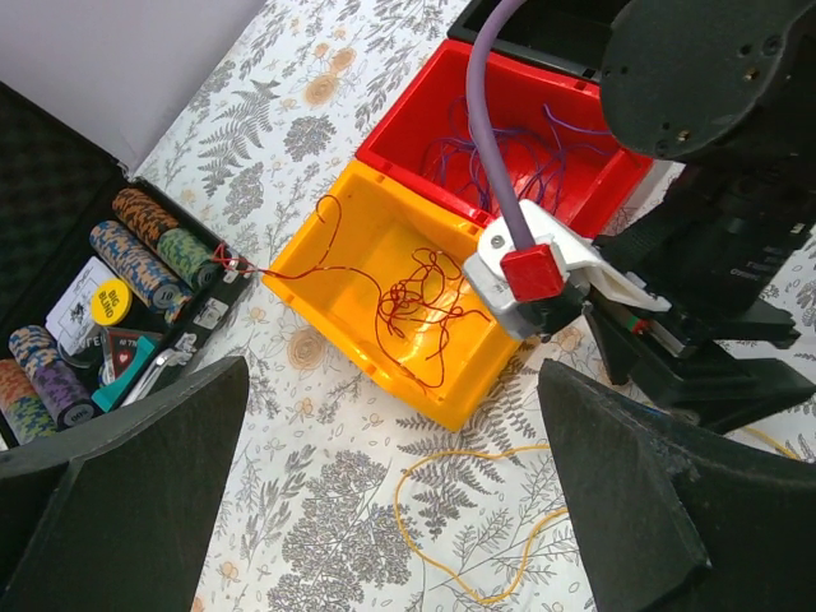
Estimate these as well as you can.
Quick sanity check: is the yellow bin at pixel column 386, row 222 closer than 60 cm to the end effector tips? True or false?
true
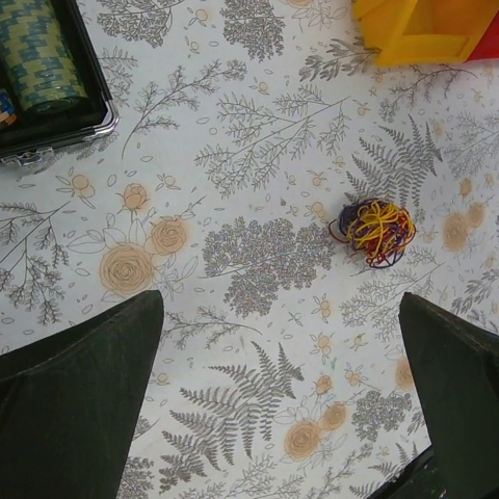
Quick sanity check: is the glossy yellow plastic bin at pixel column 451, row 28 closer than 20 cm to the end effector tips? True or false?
false
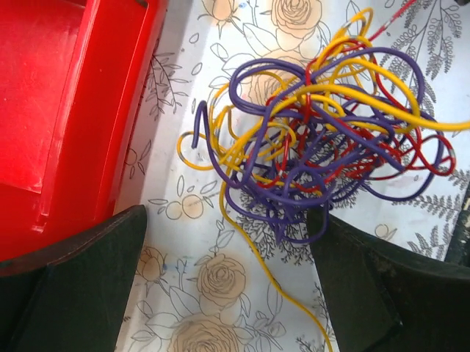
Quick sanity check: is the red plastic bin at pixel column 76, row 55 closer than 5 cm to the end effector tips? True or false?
false
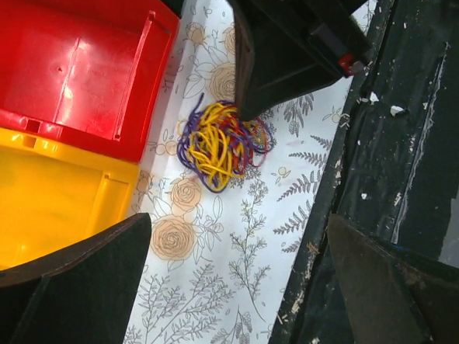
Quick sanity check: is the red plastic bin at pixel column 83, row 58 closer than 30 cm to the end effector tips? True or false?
true
